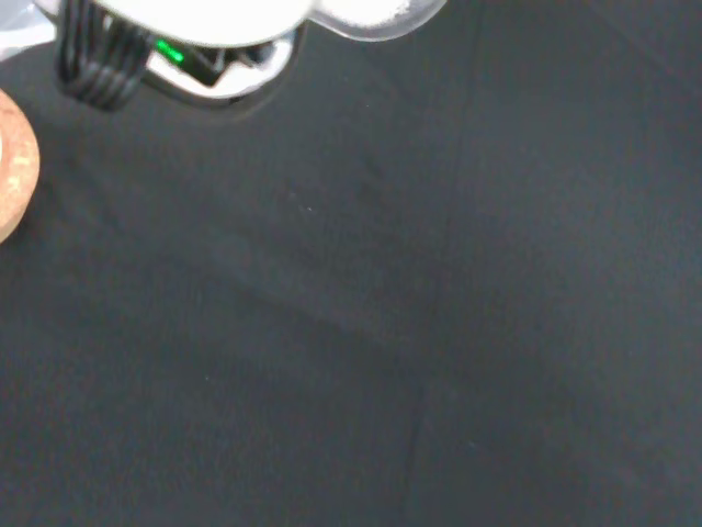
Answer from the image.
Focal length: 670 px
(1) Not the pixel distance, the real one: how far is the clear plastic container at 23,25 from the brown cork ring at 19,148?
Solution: 8.0 cm.
